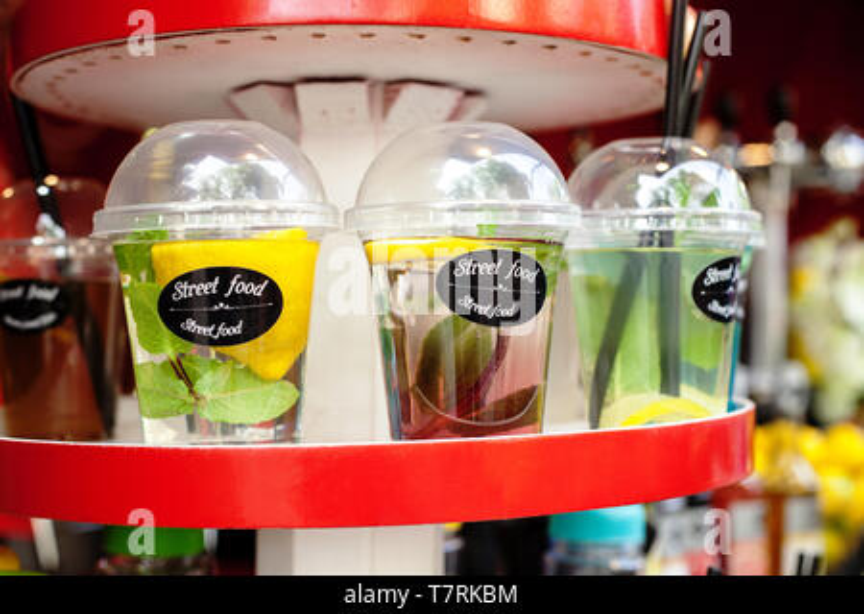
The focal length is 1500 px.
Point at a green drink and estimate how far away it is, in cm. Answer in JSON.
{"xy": [659, 283], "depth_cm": 67.5}
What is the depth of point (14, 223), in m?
0.726
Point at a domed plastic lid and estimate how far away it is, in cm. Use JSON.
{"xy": [214, 183], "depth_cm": 62.0}
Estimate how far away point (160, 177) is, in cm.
62.6
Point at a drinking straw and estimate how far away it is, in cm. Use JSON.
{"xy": [64, 267], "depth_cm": 71.5}
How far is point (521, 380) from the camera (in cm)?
62.8
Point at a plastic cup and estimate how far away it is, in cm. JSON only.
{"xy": [217, 279], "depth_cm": 60.9}
